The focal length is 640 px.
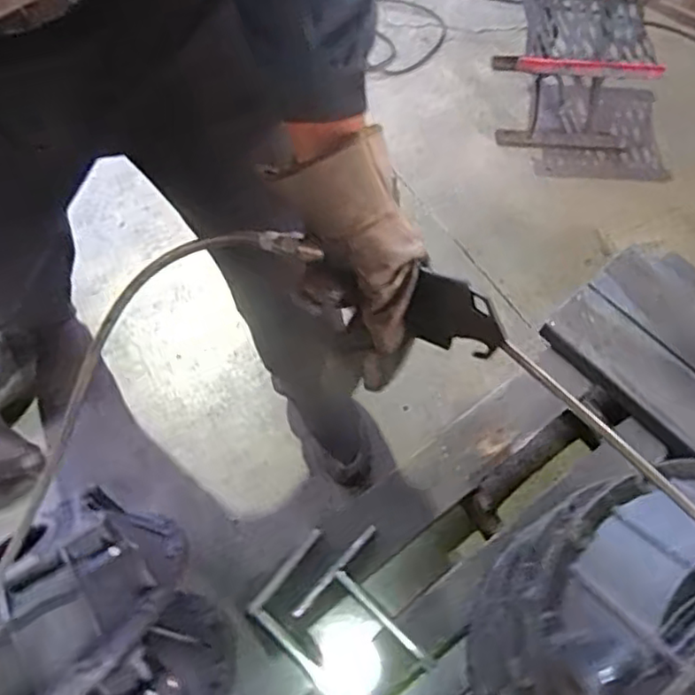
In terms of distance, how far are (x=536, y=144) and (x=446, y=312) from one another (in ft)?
3.602

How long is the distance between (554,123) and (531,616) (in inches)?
43.90

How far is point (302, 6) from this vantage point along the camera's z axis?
1.323 feet

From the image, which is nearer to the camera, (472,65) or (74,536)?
(74,536)

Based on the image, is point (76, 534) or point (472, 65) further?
point (472, 65)

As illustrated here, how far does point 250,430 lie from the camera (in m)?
1.196

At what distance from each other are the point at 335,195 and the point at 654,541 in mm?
478

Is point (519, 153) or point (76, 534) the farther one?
point (519, 153)

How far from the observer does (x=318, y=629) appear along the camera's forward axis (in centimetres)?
104.9

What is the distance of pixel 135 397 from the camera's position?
4.023ft

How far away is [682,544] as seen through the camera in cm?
63.3

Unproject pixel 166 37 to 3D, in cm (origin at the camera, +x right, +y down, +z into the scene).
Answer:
(-15.1, -26.4, 52.5)

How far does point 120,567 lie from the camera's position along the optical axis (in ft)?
2.797

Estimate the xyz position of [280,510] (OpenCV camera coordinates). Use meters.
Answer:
(-0.109, 0.266, 1.117)

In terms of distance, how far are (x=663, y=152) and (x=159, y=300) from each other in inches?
45.67

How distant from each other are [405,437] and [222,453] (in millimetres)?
330

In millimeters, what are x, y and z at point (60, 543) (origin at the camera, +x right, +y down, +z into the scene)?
(-365, 244, 865)

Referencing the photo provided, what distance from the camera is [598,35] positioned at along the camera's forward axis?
50.59 inches

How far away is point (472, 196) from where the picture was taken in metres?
1.436

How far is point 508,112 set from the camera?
1.497 m

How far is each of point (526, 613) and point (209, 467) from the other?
0.627 metres
